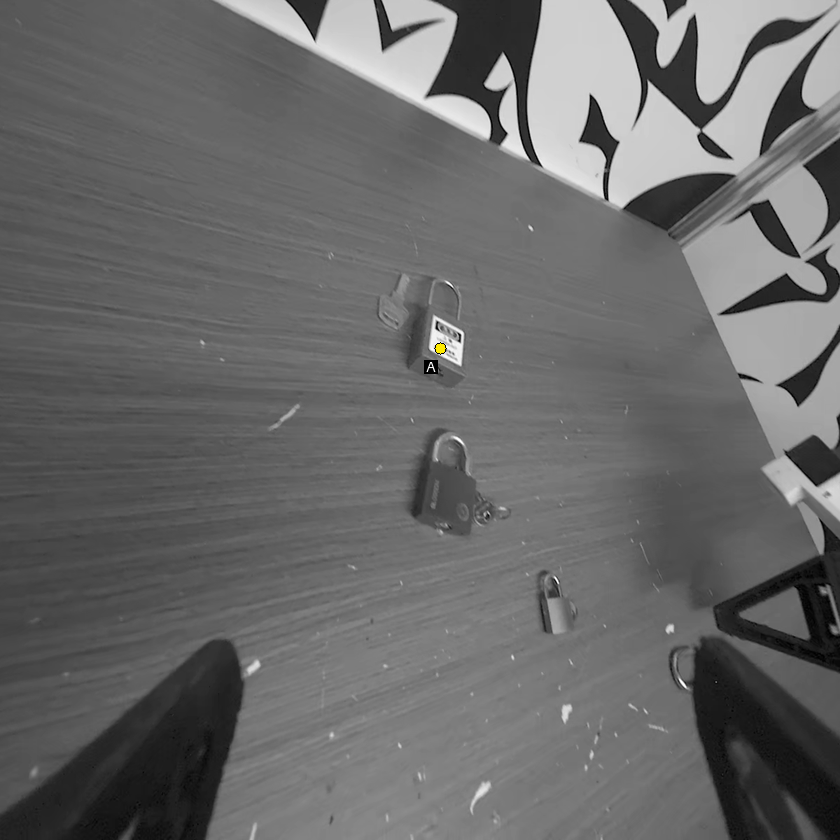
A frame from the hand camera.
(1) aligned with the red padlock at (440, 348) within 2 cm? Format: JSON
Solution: {"answer": false}
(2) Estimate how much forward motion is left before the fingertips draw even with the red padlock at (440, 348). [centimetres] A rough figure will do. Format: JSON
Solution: {"answer_cm": 25}
